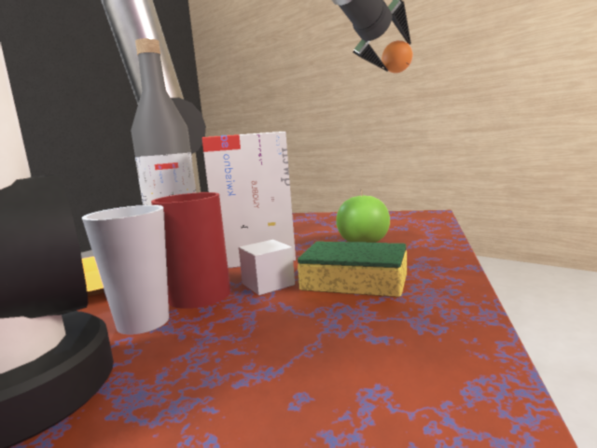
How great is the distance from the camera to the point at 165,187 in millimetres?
528

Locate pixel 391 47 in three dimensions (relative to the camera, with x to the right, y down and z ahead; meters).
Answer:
(0.201, -0.383, 0.838)

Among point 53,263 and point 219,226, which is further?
point 219,226

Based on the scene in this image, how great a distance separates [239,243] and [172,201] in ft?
0.366

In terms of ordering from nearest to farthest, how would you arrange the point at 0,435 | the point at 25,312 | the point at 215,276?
the point at 0,435 < the point at 25,312 < the point at 215,276

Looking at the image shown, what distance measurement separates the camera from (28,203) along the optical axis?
0.752 feet

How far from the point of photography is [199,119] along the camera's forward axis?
631 millimetres

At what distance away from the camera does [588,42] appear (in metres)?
2.073

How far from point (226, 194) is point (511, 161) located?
96.32 inches

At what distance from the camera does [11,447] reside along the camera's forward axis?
21.8 centimetres

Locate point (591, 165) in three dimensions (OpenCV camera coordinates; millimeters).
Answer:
(1648, -328, 2172)

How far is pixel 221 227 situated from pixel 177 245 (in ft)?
0.160

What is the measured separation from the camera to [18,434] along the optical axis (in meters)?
0.216

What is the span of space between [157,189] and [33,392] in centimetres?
34.2

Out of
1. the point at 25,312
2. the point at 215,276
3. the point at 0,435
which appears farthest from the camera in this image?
the point at 215,276

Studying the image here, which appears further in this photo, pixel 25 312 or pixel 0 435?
pixel 25 312

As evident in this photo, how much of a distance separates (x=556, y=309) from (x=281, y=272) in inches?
76.30

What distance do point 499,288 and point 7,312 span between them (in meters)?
2.313

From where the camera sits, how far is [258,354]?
0.295m

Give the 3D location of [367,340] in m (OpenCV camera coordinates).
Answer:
(0.054, 0.091, 0.303)

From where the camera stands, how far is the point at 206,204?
377mm

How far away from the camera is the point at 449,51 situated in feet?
8.350

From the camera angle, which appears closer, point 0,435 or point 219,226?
point 0,435
